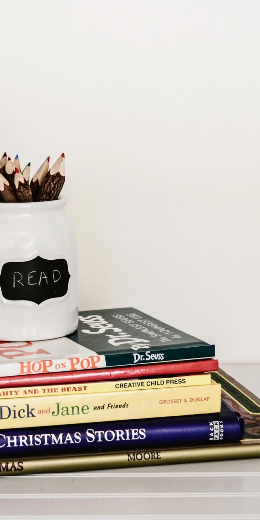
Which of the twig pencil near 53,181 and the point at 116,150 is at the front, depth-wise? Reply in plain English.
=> Measured from the camera, the closer of the twig pencil near 53,181 and the point at 116,150 is the twig pencil near 53,181.
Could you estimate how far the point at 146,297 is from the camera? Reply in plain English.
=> Relative to the camera, the point at 146,297 sits at a depth of 134 cm.
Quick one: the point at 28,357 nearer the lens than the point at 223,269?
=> yep
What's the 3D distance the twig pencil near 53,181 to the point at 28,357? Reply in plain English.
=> The actual distance between the twig pencil near 53,181 and the point at 28,357 is close to 21 cm.
